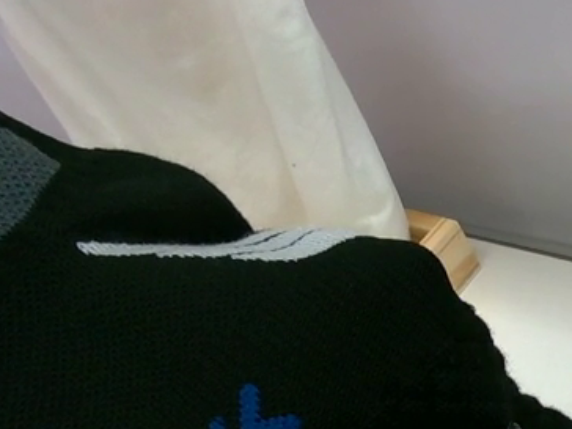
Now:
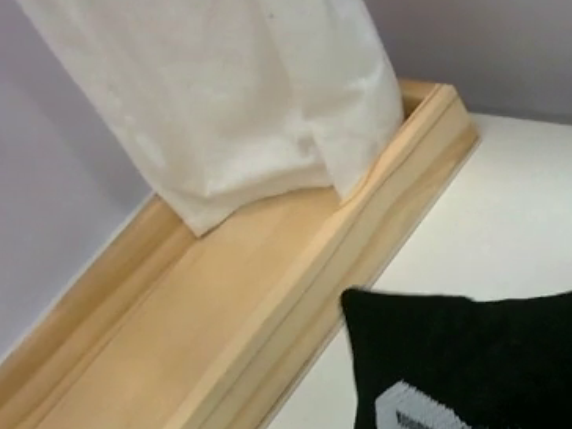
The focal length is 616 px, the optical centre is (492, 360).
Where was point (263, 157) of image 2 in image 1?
hidden
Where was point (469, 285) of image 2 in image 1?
hidden
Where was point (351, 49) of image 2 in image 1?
[364, 192]
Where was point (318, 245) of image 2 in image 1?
hidden
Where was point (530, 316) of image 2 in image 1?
moved
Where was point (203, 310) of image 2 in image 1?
hidden
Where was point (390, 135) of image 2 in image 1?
hidden
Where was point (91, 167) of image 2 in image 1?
hidden
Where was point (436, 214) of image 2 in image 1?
hidden
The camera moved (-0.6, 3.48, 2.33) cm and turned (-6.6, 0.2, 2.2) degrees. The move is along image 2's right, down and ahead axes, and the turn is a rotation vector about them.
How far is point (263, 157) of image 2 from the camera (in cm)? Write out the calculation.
Match in image 1: hidden, so can't triangulate
Estimated depth ~ 49.3 cm
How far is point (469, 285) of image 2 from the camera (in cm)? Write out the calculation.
Match in image 1: hidden, so can't triangulate
Estimated depth ~ 39.9 cm
